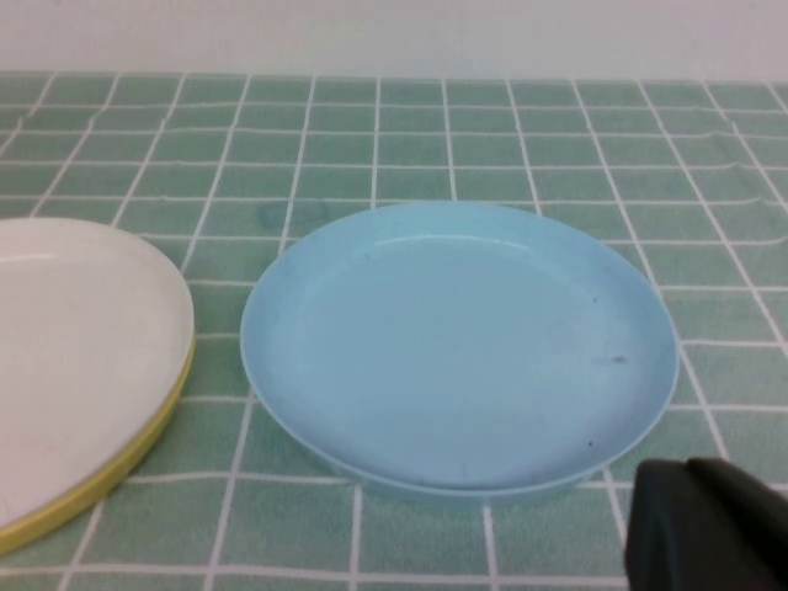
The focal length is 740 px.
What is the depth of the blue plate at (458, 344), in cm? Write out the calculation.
True span ~ 18.8 cm
Edges: (240, 330), (679, 369)
Apparent span = sqrt((679 - 240)**2 + (369 - 330)**2) = 441 px
Distance from the camera = focal length * true span / apparent span = 740 * 18.8 / 441 = 31.5 cm
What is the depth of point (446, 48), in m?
0.52
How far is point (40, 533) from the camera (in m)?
0.26
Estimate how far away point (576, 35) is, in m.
0.51
